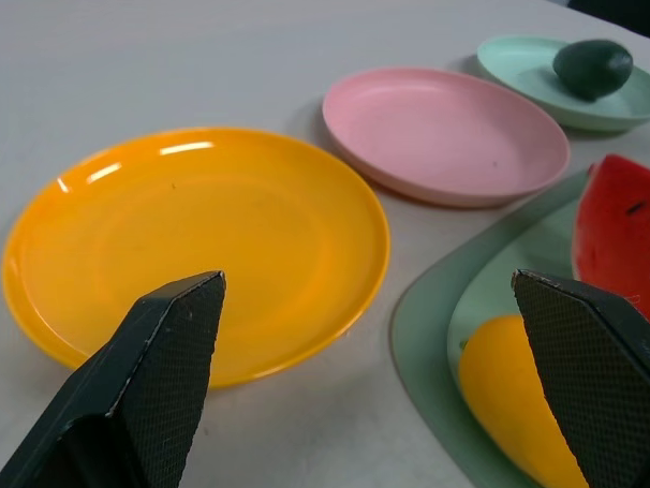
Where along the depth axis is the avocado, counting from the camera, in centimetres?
40.9 centimeters
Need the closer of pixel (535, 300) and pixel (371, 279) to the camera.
pixel (535, 300)
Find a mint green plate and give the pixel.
(523, 69)
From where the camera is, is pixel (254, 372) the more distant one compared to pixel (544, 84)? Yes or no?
no
